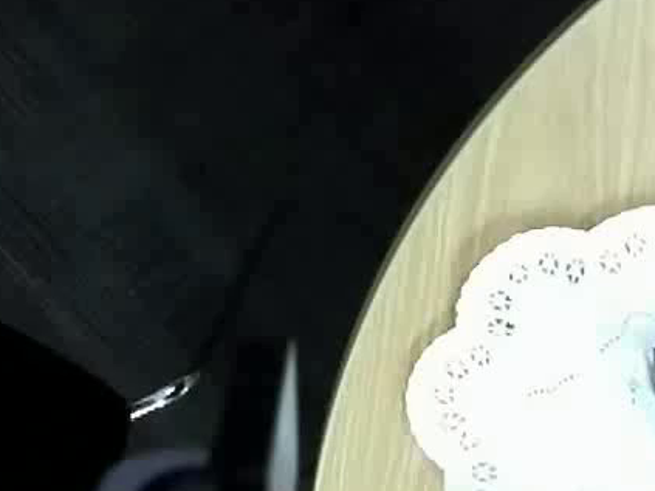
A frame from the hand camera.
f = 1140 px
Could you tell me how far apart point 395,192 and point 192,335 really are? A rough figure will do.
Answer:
1 ft
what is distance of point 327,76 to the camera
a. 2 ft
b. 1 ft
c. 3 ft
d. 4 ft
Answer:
d. 4 ft
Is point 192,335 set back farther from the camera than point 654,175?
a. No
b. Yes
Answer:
b. Yes
